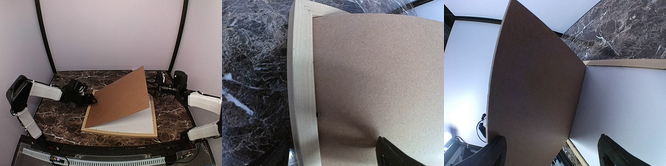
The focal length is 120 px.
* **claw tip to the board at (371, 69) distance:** 7 cm
